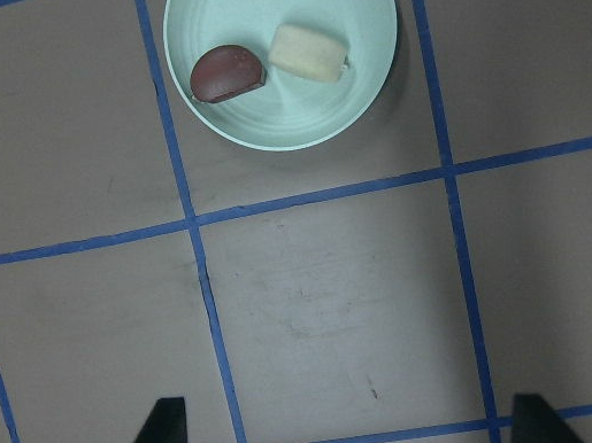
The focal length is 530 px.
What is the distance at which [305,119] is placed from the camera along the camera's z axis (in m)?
0.472

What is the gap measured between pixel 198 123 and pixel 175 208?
0.273 ft

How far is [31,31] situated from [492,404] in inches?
21.79

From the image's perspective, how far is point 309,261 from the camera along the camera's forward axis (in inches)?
19.50

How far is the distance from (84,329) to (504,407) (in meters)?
0.411

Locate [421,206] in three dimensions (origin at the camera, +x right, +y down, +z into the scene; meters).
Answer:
(0.112, -0.014, 0.475)

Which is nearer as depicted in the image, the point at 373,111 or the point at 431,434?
the point at 373,111

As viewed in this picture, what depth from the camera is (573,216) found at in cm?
45.9

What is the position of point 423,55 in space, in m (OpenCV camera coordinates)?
(0.110, -0.144, 0.456)

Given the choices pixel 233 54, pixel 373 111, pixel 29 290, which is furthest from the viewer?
pixel 29 290

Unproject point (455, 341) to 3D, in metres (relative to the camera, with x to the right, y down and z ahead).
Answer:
(0.147, 0.111, 0.488)

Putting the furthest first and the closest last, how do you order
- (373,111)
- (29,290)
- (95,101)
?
1. (29,290)
2. (95,101)
3. (373,111)

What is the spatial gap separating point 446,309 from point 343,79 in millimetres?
228

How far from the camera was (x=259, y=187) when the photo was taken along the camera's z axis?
1.614 ft

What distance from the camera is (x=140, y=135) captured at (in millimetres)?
500

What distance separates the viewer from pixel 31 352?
54.7 cm

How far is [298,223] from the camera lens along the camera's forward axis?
49.2cm

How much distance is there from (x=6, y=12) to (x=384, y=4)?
0.352 metres

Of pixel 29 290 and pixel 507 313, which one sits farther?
pixel 29 290

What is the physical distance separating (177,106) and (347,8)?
17.6cm

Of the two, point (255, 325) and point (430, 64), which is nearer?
point (430, 64)

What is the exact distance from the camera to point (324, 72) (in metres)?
0.439

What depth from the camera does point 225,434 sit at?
532 millimetres
